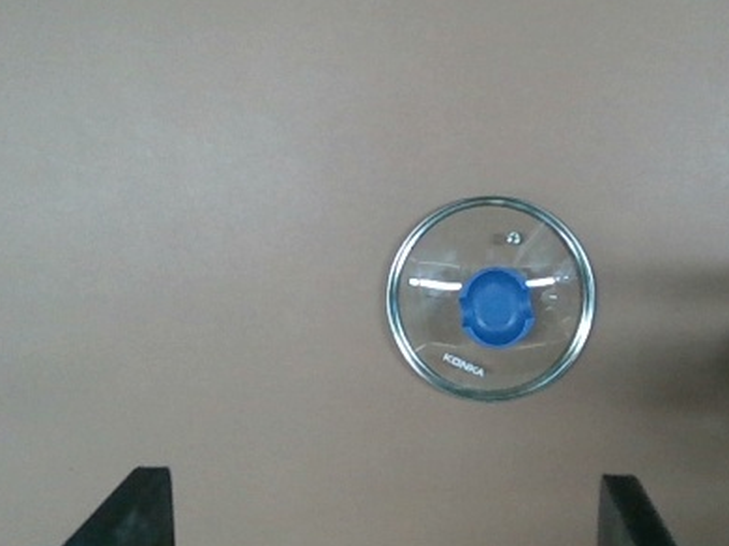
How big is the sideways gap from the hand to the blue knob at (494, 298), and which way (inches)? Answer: Best guess: 2.3 inches to the right.
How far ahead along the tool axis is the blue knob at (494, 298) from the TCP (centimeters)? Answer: 39.7 centimeters more.
